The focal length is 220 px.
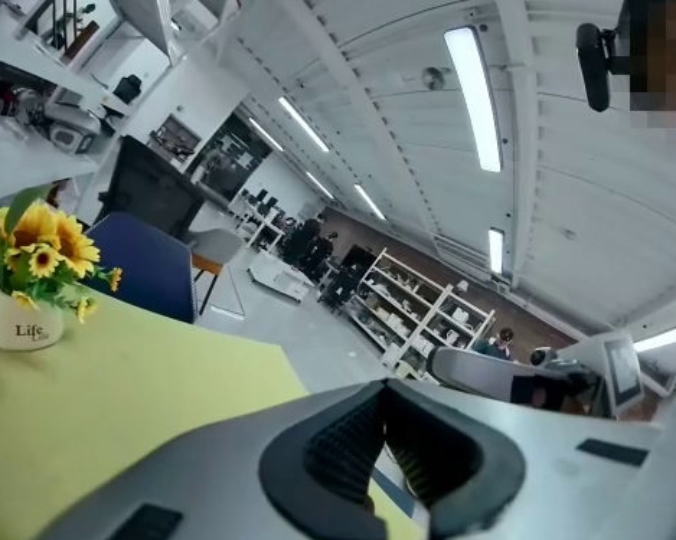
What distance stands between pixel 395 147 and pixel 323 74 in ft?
4.669

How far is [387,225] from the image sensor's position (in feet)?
16.004

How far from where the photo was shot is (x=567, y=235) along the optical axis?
164.1cm

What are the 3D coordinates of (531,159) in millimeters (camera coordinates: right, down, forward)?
(1530, -941, 1241)

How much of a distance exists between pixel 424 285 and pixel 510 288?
5.595ft

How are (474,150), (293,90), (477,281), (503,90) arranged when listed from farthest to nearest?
(477,281) → (293,90) → (474,150) → (503,90)

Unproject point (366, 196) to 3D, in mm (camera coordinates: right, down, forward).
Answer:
(567, -1527, 4355)

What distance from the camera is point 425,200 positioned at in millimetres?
3636

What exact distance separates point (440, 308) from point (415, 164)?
264.4 cm

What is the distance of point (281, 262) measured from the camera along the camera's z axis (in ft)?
11.239

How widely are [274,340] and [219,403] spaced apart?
203.8cm

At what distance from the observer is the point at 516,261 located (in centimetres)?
257.6

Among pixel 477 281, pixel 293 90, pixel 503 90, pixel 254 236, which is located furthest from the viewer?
pixel 254 236

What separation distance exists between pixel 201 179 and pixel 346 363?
15.650 feet

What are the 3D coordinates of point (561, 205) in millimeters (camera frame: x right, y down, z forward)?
(2202, -688, 1452)

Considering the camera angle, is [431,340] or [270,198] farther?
[270,198]

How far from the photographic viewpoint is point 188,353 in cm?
39.6

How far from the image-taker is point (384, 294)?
439.2 cm

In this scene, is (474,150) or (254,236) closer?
(474,150)

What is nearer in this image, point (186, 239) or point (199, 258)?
point (186, 239)

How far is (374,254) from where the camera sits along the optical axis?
186.87 inches

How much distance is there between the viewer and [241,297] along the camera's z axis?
2.607m

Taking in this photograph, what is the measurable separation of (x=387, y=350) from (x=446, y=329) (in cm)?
119.2
